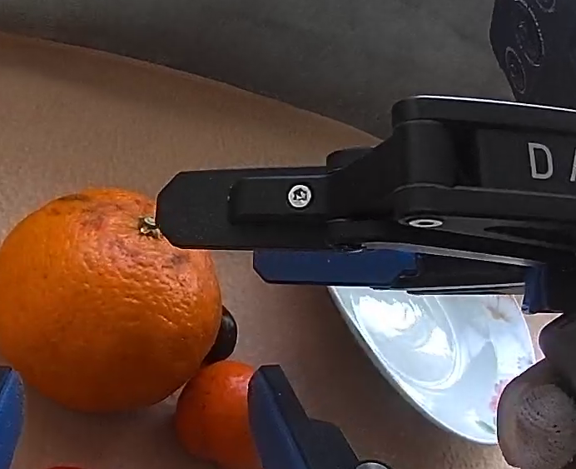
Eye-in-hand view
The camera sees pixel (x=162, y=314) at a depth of 5.1 inches.
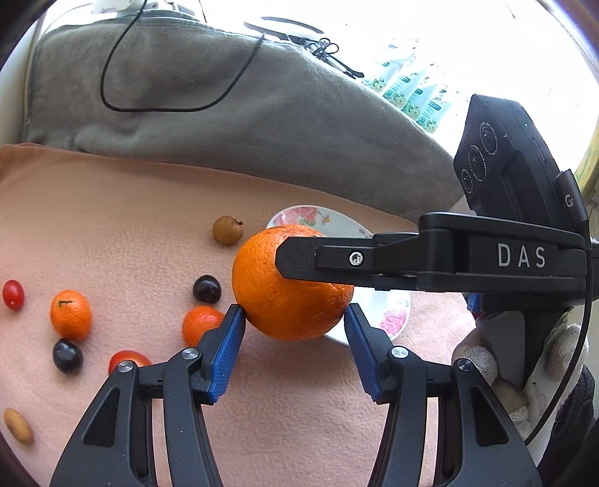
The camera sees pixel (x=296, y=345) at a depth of 7.2 inches.
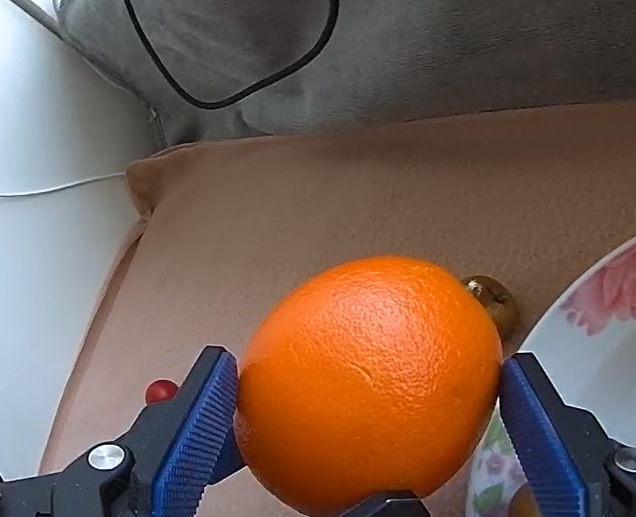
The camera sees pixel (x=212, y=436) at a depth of 4.0 inches.
